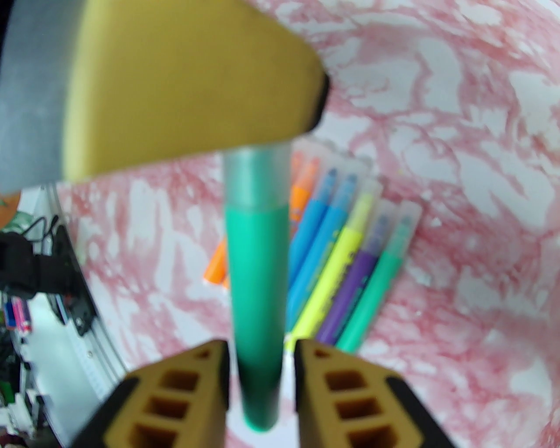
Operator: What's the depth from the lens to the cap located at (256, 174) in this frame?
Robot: 6.6 centimeters
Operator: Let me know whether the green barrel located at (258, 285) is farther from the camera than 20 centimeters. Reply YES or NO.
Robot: NO
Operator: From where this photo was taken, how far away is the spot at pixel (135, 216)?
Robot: 31.2 centimeters
